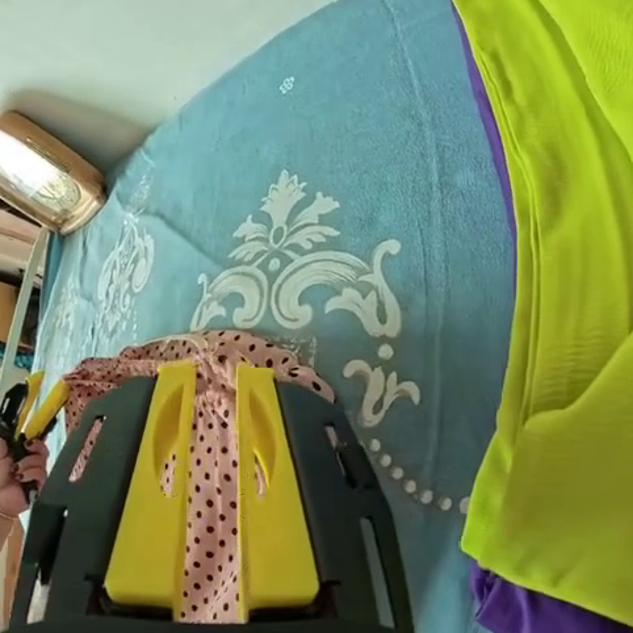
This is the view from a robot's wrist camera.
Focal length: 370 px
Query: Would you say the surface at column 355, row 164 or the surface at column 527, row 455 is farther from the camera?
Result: the surface at column 355, row 164
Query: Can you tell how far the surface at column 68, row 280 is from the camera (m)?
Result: 1.017 m
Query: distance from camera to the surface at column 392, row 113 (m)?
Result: 0.365 m
